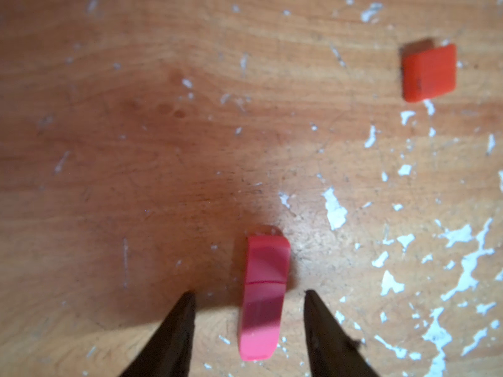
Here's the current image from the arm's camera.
Counting pixel columns from the left edge, does the pink usb drive located at (269, 249) sit in a higher-numbered column than the orange usb drive located at (428, 67)?
Answer: No.
Seen by the camera, which item is not farther right, the pink usb drive located at (269, 249) or the orange usb drive located at (428, 67)?
Answer: The pink usb drive.
